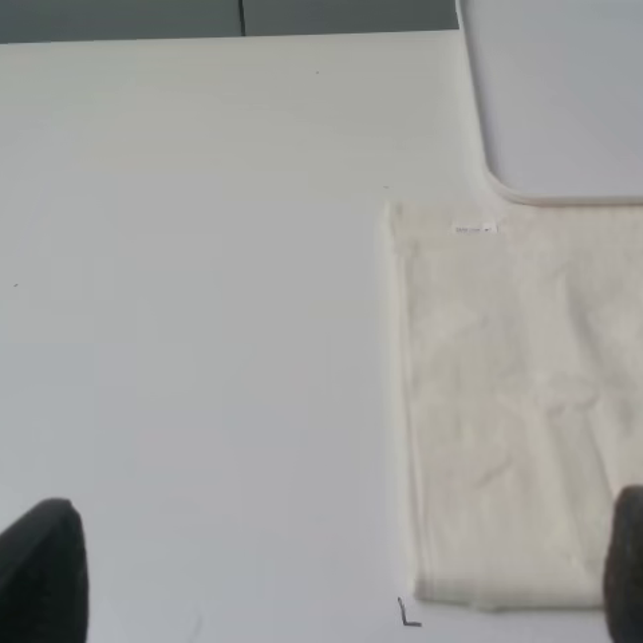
Q1. Relative to the gripper, is the cream cloth @ 568,335 on the left?
[A] Yes [B] No
A1. [B]

Q2. Let me know the depth of the cream cloth @ 568,335.
[A] 786 millimetres [B] 260 millimetres [C] 150 millimetres [D] 452 millimetres
A2. [D]

